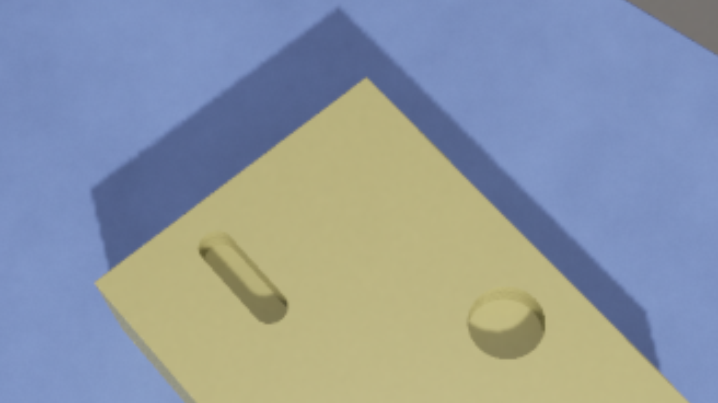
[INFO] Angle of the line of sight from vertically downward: 26°
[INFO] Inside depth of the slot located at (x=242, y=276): 1.1 cm
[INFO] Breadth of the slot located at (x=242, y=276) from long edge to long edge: 1.2 cm
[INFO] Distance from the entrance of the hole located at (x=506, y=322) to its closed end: 1.1 cm
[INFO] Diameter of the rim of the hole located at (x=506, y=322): 2.5 cm
